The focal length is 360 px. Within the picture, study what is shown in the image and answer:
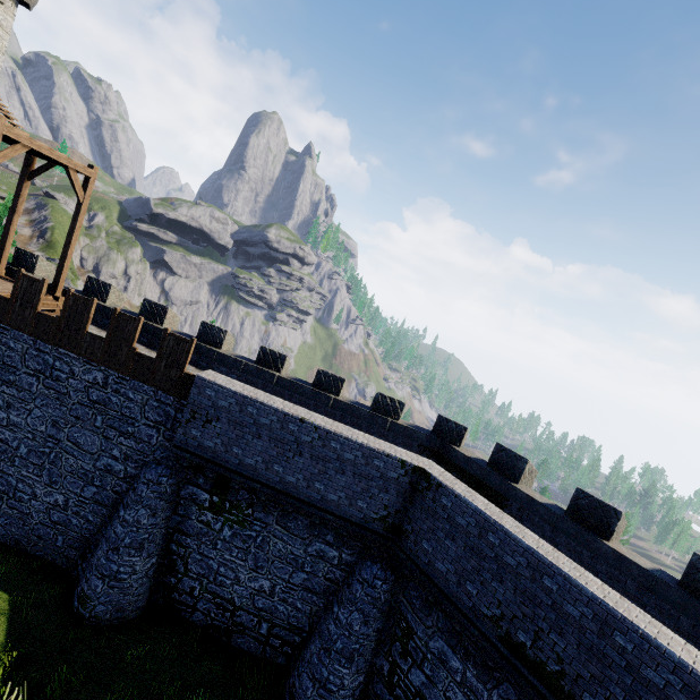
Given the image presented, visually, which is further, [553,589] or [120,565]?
[120,565]

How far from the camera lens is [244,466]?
1230 centimetres

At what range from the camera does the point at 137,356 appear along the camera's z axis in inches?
506

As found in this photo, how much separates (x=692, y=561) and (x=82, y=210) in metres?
24.7

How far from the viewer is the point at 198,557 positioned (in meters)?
13.2

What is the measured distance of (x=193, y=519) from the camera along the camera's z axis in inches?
518

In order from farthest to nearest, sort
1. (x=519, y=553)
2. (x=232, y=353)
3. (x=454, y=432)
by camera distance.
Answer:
(x=232, y=353) > (x=454, y=432) > (x=519, y=553)

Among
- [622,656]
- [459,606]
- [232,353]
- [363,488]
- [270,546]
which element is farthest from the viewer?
[232,353]

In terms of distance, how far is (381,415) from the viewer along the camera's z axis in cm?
1607

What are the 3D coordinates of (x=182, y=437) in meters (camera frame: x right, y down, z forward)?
(-5.77, 3.03, 12.46)

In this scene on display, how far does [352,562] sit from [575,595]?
272 inches

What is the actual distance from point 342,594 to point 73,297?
14.0m

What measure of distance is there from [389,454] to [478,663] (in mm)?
5757

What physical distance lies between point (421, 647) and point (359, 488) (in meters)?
4.83

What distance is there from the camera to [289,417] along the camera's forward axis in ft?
39.4

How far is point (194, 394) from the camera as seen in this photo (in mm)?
12317

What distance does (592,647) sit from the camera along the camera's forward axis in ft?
25.6

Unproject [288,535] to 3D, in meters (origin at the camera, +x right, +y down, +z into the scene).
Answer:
(-2.19, 6.52, 12.83)

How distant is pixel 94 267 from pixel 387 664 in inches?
3375

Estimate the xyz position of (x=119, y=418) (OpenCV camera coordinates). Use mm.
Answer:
(-8419, 2502, 13164)

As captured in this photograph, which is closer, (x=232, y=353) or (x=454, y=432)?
(x=454, y=432)

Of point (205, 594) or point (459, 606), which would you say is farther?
point (205, 594)

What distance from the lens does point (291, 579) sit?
1292 cm
